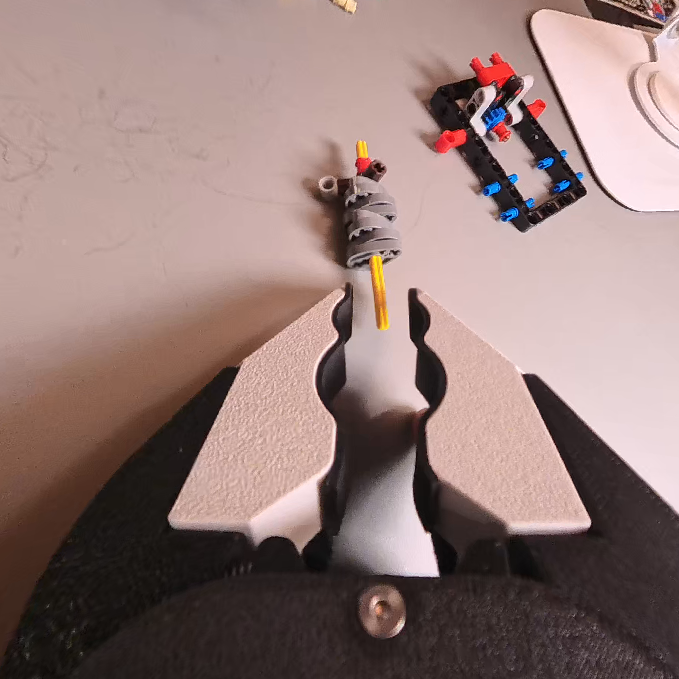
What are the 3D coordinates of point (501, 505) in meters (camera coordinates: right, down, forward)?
(0.027, 0.027, 0.064)

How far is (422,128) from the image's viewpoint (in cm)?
20.5

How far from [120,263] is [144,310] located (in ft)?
0.063

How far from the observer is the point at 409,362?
0.162m

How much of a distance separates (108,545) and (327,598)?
1.38 inches

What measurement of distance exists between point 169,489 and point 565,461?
6.9 centimetres

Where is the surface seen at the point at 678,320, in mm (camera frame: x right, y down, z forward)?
(195, -11, 208)

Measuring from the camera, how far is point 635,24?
1.001 feet

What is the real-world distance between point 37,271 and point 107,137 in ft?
0.193

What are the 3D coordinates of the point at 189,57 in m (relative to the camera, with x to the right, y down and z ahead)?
(-0.064, -0.124, 0.183)

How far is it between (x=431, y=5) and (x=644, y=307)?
224mm

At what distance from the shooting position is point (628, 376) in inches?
7.36

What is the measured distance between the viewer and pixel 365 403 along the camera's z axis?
0.503 feet

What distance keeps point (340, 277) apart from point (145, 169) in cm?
8.4

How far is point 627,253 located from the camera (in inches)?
8.46

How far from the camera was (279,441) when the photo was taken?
0.079 meters

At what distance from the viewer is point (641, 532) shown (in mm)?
58

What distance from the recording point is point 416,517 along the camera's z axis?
0.473ft
